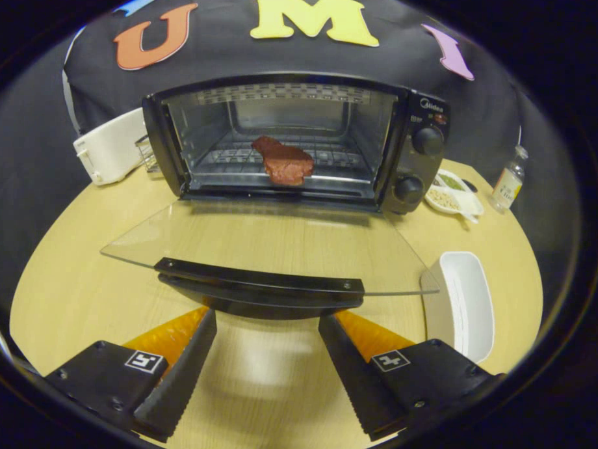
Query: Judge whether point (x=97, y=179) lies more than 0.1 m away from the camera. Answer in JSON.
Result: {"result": true}
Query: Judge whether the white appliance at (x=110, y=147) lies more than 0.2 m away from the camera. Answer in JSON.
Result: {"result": true}
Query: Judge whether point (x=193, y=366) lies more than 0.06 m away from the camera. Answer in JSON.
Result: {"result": true}
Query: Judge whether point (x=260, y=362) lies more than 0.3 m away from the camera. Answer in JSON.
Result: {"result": false}
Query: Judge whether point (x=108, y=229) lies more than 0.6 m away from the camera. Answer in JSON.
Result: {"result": false}
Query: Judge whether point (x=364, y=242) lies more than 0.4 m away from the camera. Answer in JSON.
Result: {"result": false}
